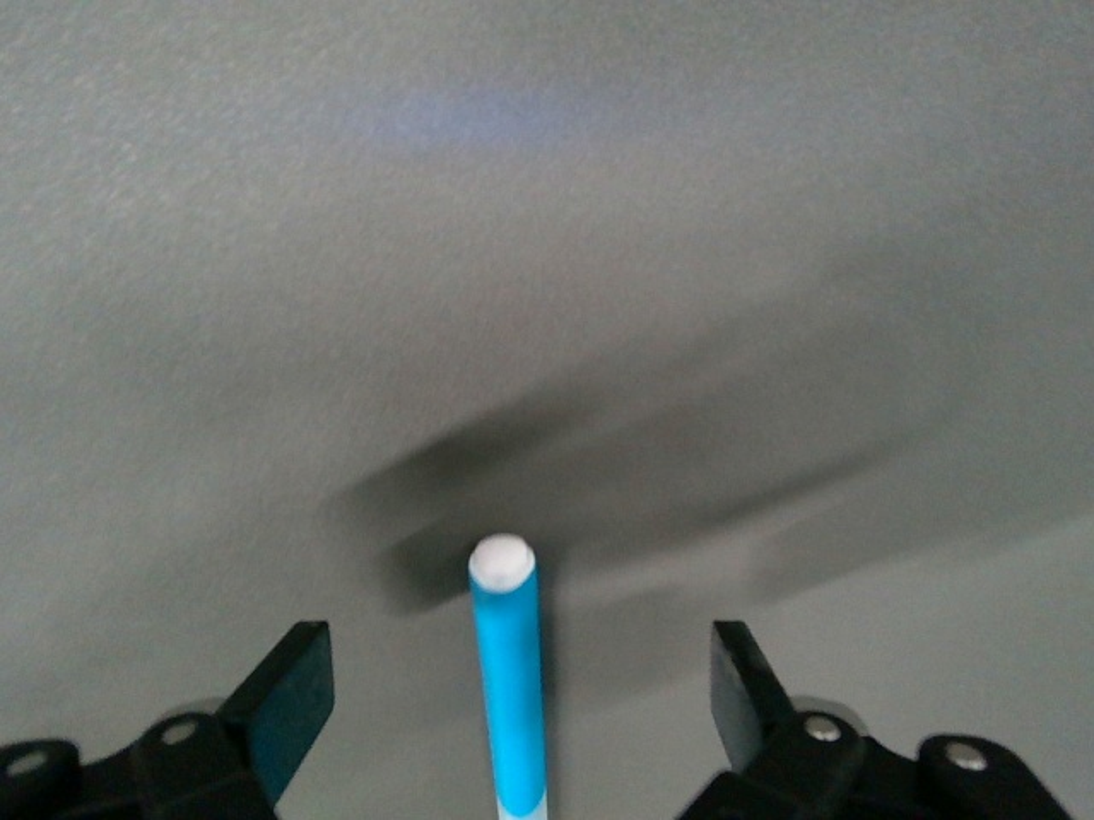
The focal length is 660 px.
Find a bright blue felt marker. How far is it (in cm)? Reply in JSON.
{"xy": [503, 562], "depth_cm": 14.0}
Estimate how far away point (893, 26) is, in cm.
10.4
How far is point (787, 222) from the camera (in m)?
0.118
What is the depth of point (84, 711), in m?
0.170
